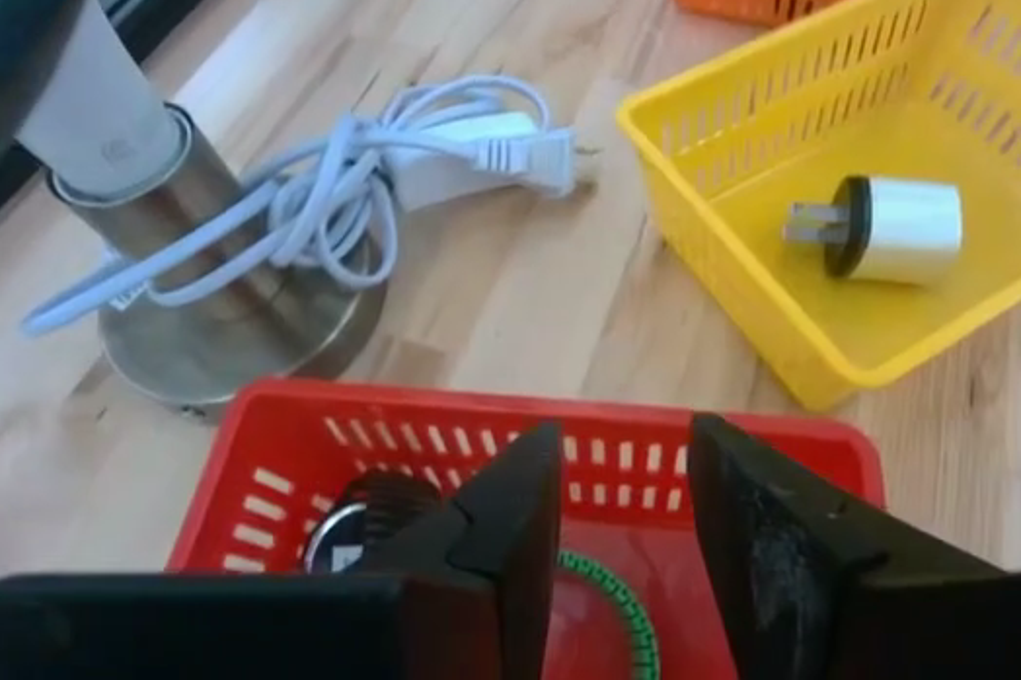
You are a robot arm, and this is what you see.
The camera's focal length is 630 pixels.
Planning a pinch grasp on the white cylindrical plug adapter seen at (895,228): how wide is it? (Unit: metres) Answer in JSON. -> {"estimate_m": 0.034}
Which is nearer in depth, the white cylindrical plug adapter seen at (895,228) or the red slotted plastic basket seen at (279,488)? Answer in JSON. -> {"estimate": "red slotted plastic basket"}
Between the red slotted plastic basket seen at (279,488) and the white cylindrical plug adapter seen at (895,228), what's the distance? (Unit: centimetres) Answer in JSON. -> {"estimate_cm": 19.5}
